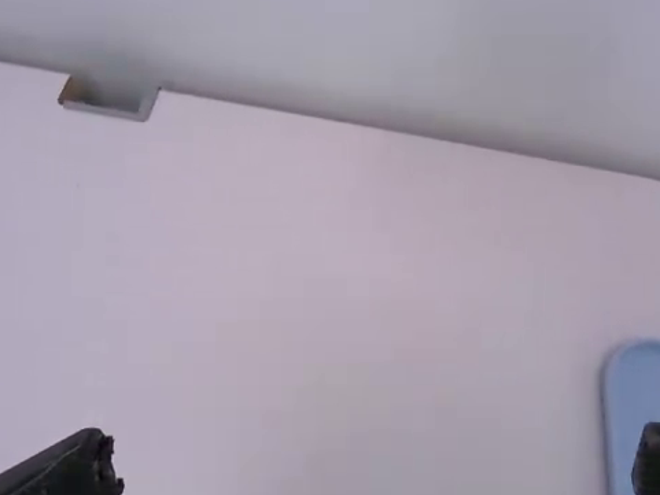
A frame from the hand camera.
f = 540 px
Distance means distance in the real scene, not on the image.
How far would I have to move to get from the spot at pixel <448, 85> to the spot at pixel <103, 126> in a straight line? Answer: Approx. 247 mm.
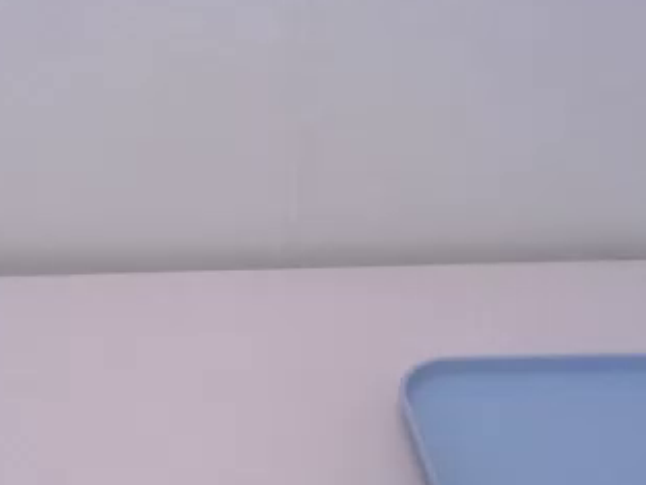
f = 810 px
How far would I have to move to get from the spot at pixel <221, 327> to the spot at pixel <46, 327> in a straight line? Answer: Approx. 112 mm.
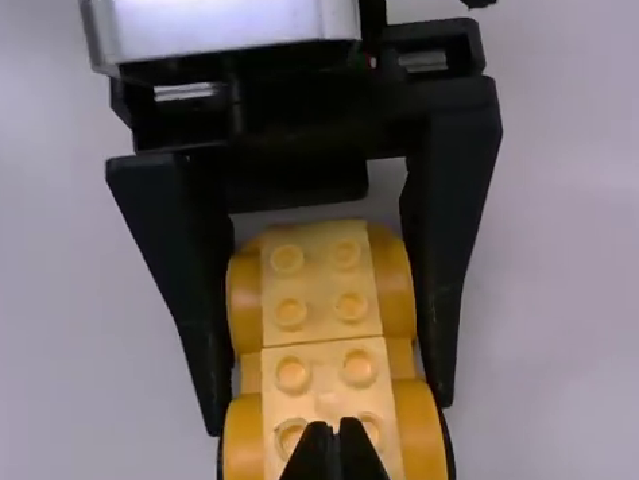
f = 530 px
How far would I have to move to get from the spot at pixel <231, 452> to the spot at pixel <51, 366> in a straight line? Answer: Approx. 88 mm.
